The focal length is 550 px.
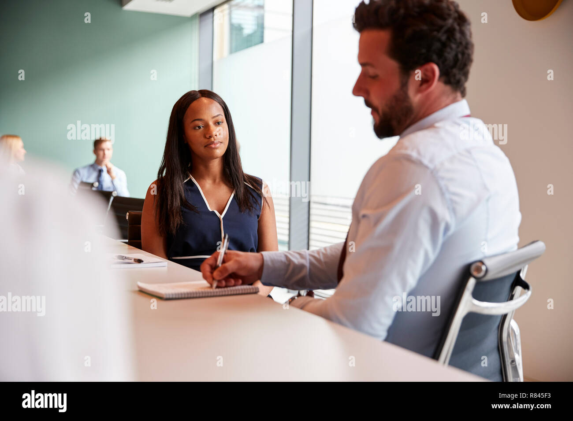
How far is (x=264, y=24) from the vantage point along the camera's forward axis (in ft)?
19.6

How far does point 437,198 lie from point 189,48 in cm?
709

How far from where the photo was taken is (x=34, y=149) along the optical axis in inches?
265

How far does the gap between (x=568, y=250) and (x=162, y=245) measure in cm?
189

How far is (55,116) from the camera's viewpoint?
6930mm

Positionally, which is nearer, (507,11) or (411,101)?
(411,101)

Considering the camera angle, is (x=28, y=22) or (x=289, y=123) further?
(x=28, y=22)

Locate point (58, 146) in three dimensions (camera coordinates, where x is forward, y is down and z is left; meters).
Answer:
(6.98, -0.81, 2.91)

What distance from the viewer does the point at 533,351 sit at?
2770mm

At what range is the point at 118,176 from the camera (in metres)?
6.69

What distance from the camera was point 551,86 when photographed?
266 cm

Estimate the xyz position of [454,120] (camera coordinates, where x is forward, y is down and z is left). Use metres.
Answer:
(1.20, -0.20, -0.37)

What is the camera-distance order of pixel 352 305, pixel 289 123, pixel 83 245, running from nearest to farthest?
pixel 83 245 < pixel 352 305 < pixel 289 123

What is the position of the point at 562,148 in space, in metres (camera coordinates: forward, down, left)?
(2.62, -0.30, -1.32)

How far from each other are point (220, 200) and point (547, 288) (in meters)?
1.68

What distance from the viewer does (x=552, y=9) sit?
259 centimetres

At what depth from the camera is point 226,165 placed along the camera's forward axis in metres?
2.43

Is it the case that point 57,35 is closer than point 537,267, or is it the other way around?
point 537,267

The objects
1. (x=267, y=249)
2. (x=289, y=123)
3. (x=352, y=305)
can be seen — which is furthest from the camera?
(x=289, y=123)

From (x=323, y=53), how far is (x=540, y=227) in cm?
281

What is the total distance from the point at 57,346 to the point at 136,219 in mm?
2311

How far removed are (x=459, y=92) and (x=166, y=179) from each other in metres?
1.39

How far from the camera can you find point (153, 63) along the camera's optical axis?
739cm
